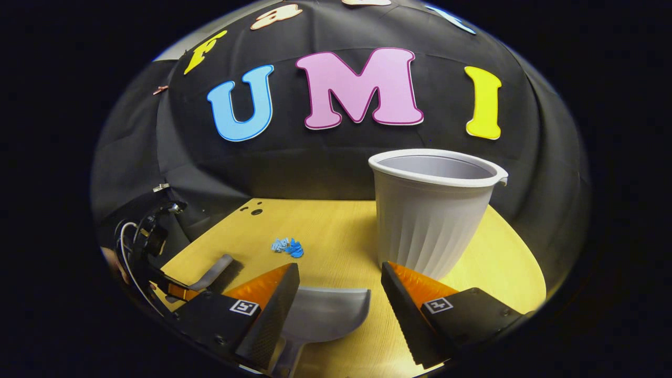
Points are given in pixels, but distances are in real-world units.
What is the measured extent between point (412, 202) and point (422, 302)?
0.131 m

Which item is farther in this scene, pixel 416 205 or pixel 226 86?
pixel 226 86

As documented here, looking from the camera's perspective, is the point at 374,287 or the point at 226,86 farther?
the point at 226,86

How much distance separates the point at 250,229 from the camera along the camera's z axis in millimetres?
508

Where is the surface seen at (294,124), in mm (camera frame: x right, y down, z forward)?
(-124, -229, 447)

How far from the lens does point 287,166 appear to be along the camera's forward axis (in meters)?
0.545

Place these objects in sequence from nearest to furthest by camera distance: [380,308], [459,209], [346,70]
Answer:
1. [459,209]
2. [380,308]
3. [346,70]

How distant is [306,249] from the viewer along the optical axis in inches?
16.08

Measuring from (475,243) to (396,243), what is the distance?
0.982 ft

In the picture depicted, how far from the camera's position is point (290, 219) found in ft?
1.828

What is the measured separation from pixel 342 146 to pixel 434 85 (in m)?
0.337

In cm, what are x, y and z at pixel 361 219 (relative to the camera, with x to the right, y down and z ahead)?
(7.8, 9.2, 51.4)

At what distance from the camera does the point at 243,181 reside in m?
0.623

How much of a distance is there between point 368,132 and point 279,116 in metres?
0.274

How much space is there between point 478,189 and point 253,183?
2.295ft

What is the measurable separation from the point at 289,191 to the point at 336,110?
1.233 ft

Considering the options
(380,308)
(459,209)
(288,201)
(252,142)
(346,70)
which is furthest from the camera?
(288,201)

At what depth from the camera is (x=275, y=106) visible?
16.69 inches

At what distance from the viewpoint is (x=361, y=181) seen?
1.734 feet

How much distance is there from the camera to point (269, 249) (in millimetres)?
411

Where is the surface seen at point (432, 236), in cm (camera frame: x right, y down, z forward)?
(12.3, 6.3, 18.5)

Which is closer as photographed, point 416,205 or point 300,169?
point 416,205

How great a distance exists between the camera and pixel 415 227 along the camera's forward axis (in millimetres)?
195
